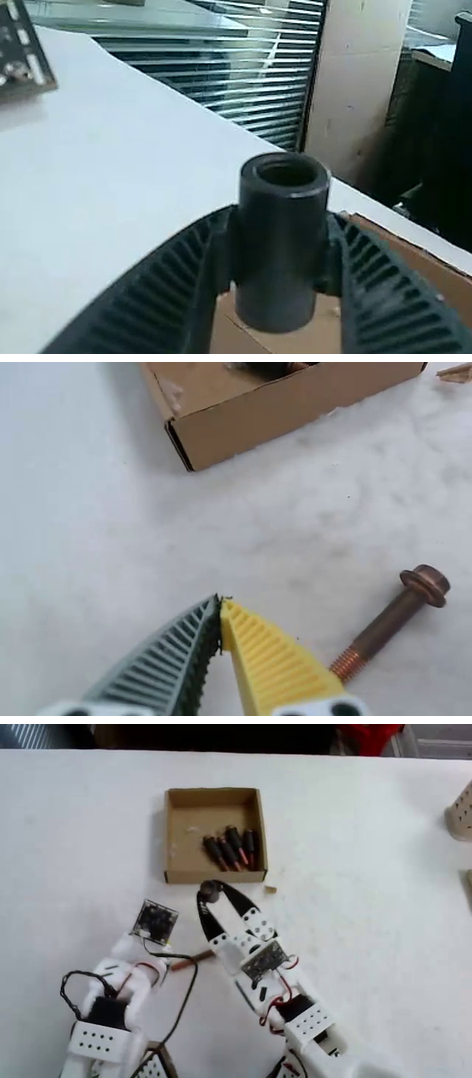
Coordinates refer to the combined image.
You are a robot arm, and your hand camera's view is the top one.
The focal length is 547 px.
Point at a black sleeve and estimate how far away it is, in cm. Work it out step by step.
Position in the image: (282, 251)
Edges: (277, 333), (281, 152)
Apparent size = sqrt((281 - 277)^2 + (333 - 152)^2) = 181 px
True size: about 4.2 cm
Depth = focal length * true size / apparent size = 547 * 4.2 / 181 = 12.7 cm
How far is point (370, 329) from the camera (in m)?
0.090
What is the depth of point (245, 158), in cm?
51.8
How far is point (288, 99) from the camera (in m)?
1.450
